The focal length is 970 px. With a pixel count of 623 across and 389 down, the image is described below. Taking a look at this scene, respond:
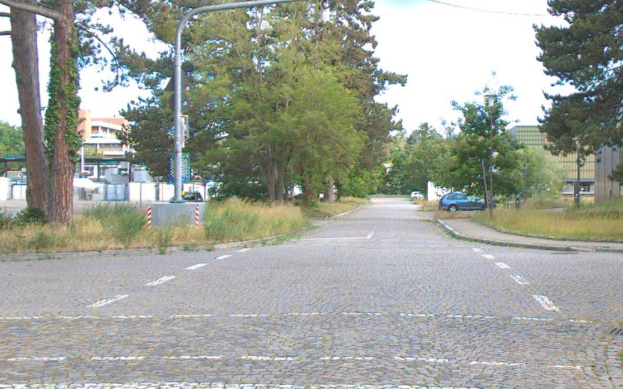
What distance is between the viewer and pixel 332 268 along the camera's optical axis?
1880cm

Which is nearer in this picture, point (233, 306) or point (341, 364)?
point (341, 364)

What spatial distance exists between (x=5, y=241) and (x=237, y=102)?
3284cm

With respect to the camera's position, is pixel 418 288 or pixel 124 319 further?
pixel 418 288

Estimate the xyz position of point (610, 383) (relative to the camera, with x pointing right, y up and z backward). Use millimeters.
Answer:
(2515, -1530, -7977)

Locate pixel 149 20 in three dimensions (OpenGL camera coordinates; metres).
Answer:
(-5.13, 5.31, -31.78)

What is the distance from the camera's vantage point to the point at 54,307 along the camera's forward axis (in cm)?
1345

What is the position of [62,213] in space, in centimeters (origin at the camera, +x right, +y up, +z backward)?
(-696, -51, -2841)

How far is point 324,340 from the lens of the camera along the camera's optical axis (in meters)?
9.87

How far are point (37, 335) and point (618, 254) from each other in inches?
616

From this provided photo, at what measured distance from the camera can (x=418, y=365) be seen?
28.3 feet

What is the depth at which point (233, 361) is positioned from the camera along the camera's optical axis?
29.4 feet

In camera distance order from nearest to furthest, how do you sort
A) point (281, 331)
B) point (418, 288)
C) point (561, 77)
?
point (281, 331), point (418, 288), point (561, 77)

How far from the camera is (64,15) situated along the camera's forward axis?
91.6 ft

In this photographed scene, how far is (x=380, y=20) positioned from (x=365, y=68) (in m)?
4.28

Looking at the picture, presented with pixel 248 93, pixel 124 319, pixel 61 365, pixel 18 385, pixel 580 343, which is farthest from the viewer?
pixel 248 93

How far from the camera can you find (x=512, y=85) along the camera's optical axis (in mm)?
53836

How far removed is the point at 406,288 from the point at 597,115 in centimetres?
2965

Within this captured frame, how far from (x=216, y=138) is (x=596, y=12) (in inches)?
1168

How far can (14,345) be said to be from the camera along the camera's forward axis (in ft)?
33.4

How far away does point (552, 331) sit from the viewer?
10964 millimetres

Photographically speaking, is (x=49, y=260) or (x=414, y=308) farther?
(x=49, y=260)

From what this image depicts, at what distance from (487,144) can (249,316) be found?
4164 centimetres
